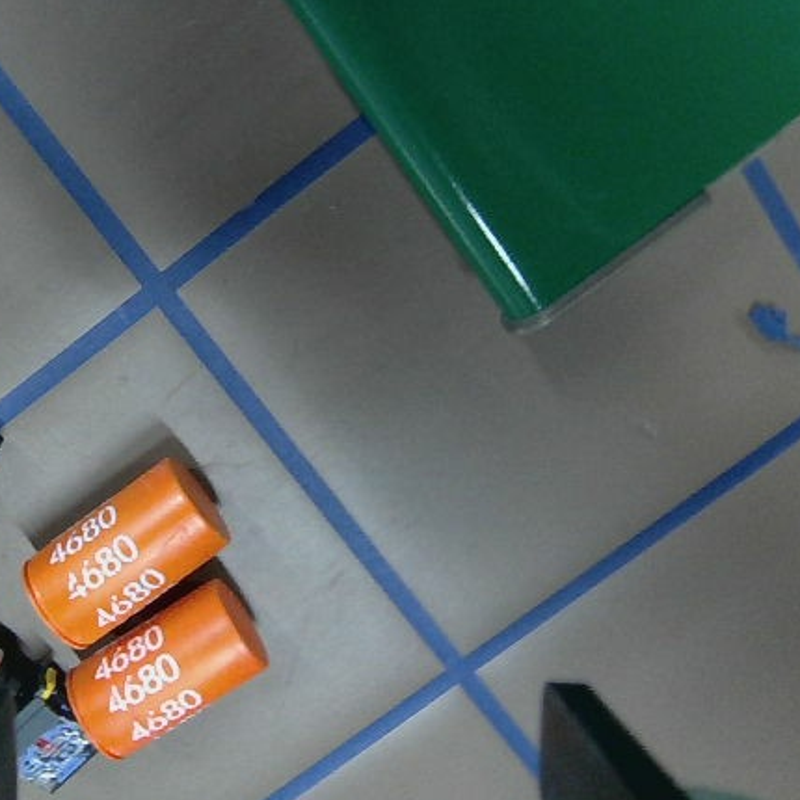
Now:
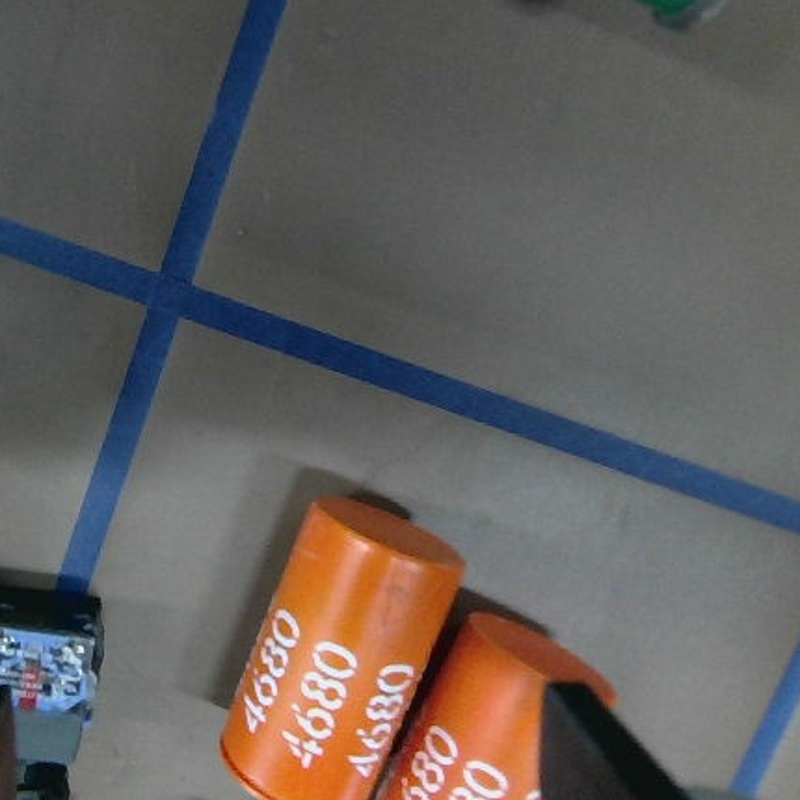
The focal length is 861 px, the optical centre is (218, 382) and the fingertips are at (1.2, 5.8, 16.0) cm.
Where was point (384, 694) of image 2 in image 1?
[140, 584]
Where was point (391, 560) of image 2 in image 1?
[190, 513]
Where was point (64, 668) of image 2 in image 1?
out of view
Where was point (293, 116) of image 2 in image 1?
[293, 234]
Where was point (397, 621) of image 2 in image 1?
[172, 547]
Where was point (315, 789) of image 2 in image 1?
[68, 616]
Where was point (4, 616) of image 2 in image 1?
out of view
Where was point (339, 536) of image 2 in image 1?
[170, 483]
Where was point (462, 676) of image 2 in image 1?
[188, 606]
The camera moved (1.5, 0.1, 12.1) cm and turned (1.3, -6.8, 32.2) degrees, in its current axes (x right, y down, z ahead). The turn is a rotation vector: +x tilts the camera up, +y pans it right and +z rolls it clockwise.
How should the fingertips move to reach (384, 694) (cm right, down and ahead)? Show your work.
Match in image 1: (140, 584)
Lens distortion: small
With the camera's turn undone = (140, 584) rotated by (-1.3, 6.8, -32.2) degrees = (363, 587)
Parallax in y = 587 - 694 = -107 px
Pixels from centre = 587 - 382 = 205 px
Depth = (focal length · move down - pixels from centre · move ahead) / parallax = (861 · 0.1 - 205 · 12.1) / (-107) = (86.1 - 2480.5) / (-107) = -2394.4 / (-107) = 22.4 cm
Right of the camera = (x - centre x) · depth / focal length = (384 - 218) · 22.4 / 861 = 4.3 cm
Down from the camera = (y - centre y) · depth / focal length = (694 - 382) · 22.4 / 861 = 8.1 cm
From the fingertips = (right, down, depth) - fingertips = (4.3, 8.1, 22.4) - (1.2, 5.8, 16.0) = (3.1, 2.3, 6.4) cm
If I closed now, would that point be between the fingertips? no
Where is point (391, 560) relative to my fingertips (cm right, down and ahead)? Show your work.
Match in image 1: (190, 513)
Lens distortion: small
With the camera's turn undone = (190, 513) rotated by (-1.3, 6.8, -32.2) degrees = (368, 500)
Parallax in y = 500 - 560 = -60 px
Pixels from centre = 500 - 382 = 118 px
Depth = (focal length · move down - pixels from centre · move ahead) / parallax = (861 · 0.1 - 118 · 12.1) / (-60) = (86.1 - 1427.8) / (-60) = -1341.7 / (-60) = 22.4 cm
Right of the camera = (x - centre x) · depth / focal length = (391 - 218) · 22.4 / 861 = 4.5 cm
Down from the camera = (y - centre y) · depth / focal length = (560 - 382) · 22.4 / 861 = 4.6 cm
From the fingertips = (right, down, depth) - fingertips = (4.5, 4.6, 22.4) - (1.2, 5.8, 16.0) = (3.3, -1.2, 6.4) cm
If I closed now, would that point be between the fingertips? no
